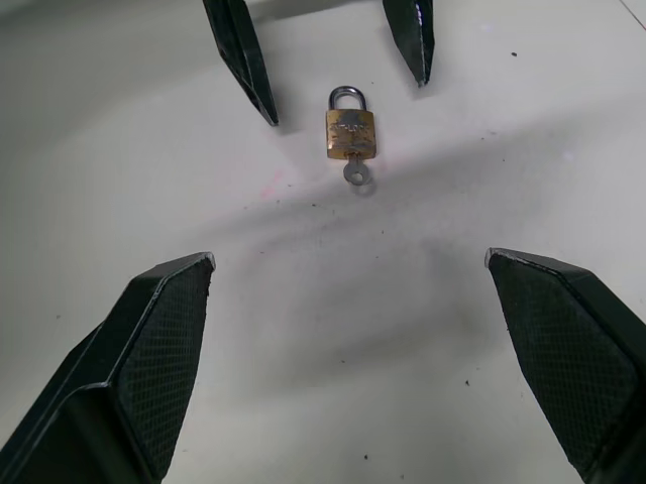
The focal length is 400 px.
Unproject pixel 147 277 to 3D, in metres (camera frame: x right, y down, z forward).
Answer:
(-0.032, 0.007, 0.075)

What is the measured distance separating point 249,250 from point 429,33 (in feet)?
0.420

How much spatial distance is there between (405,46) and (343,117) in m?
0.046

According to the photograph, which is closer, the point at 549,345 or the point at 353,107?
the point at 549,345

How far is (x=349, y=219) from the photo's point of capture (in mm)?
178

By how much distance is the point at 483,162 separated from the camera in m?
0.191

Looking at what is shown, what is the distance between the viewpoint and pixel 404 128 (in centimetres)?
19.8

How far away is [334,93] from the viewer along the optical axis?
0.655 feet

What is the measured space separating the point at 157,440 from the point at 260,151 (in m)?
0.145

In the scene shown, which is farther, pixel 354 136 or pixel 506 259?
pixel 354 136

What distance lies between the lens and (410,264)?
16.9 centimetres

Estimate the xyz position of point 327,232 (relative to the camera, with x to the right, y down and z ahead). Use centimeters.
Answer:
(0.4, -0.4, 17.5)

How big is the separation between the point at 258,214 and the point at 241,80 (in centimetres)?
5.8

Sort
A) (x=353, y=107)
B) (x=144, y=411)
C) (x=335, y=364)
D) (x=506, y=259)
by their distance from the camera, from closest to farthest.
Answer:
(x=144, y=411)
(x=506, y=259)
(x=335, y=364)
(x=353, y=107)

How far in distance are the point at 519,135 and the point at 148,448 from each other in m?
0.205

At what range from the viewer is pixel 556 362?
7.4cm

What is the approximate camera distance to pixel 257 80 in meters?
0.169

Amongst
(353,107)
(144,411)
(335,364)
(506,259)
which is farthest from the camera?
(353,107)

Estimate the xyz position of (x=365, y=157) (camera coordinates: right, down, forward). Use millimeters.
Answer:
(23, -40, 189)

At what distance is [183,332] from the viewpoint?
8.0cm

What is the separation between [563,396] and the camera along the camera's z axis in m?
0.072
